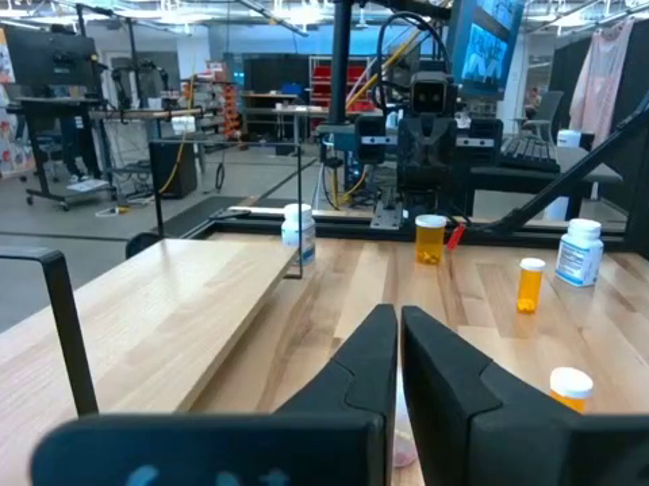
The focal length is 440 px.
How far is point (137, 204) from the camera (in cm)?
333.2
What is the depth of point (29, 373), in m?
0.33
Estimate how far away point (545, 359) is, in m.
0.43
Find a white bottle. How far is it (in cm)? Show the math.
Location: (579, 257)
Endpoints: (573, 283), (587, 220)
Size in pixels = sqrt((587 - 573)^2 + (283 - 220)^2) = 65 px
Real size: about 8.8 cm
Depth = focal length * real size / size in pixels = 440 * 8.8 / 65 = 59.6 cm
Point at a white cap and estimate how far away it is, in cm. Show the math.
Location: (569, 380)
Endpoints: (550, 382), (592, 382)
Size in pixels = 592 - 550 = 42 px
Real size: about 3.0 cm
Depth = focal length * real size / size in pixels = 440 * 3.0 / 42 = 31.4 cm
